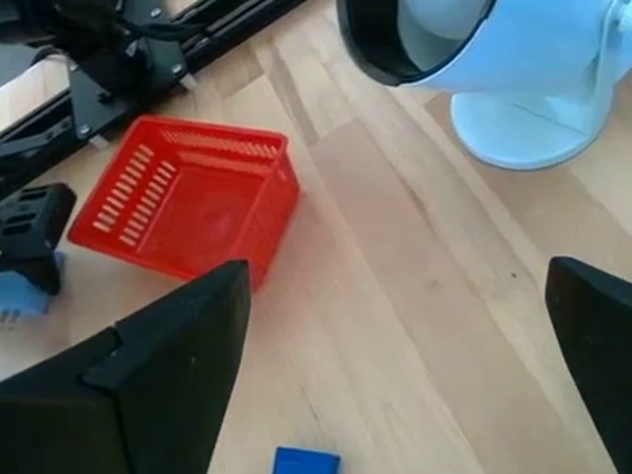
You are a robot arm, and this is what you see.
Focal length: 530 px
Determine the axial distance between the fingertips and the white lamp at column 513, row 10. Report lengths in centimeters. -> about 12.9 centimetres
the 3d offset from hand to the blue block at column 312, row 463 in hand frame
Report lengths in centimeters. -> left by 3.4 centimetres; down by 18.6 centimetres; forward by 12.2 centimetres
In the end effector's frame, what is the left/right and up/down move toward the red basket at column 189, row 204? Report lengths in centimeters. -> left by 14.8 centimetres; down by 10.6 centimetres
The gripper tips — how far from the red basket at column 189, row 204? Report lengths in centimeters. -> about 35.7 centimetres
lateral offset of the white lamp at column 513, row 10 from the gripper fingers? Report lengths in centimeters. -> right by 5.3 centimetres
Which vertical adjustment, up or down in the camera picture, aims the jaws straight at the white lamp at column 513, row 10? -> up
